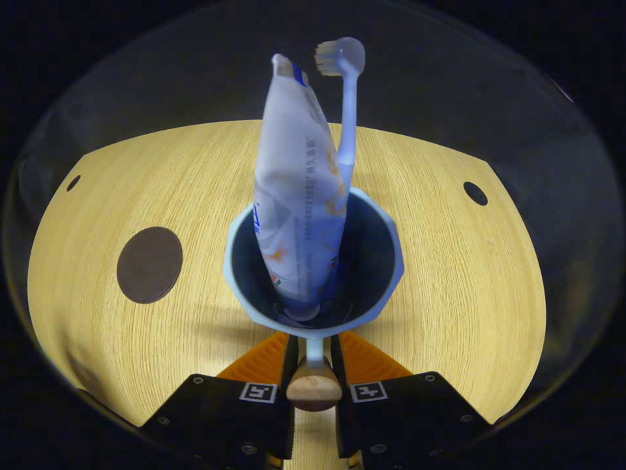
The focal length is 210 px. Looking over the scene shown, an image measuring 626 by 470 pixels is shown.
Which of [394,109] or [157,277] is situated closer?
[157,277]

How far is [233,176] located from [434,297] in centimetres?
33.2

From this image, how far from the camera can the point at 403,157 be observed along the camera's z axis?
33.8cm

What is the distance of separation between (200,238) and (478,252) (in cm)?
39.0

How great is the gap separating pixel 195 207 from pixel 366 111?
362 millimetres

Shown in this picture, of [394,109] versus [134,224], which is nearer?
[134,224]

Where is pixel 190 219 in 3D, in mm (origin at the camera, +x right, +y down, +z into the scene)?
(-164, -25, 246)

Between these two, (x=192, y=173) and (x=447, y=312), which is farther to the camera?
(x=192, y=173)

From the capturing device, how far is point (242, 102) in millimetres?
322

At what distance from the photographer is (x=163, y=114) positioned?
1.030 ft

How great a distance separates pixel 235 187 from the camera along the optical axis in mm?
275

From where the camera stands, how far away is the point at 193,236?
0.765 feet

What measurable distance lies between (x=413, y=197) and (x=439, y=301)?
174 mm

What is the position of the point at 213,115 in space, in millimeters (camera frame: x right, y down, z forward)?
(-218, -303, 351)

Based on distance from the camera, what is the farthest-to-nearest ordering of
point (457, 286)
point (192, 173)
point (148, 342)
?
1. point (192, 173)
2. point (457, 286)
3. point (148, 342)

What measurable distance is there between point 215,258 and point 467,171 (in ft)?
1.656

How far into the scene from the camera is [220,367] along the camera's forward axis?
153 mm

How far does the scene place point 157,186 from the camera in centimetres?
27.0

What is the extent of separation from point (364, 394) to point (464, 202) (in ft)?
1.207

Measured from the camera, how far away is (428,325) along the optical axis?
0.190 m

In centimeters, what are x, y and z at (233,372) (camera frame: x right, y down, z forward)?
(-3.9, 7.6, 7.6)

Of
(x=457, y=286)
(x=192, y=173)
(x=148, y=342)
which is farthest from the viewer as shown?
(x=192, y=173)

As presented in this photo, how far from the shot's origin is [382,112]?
32.7 cm
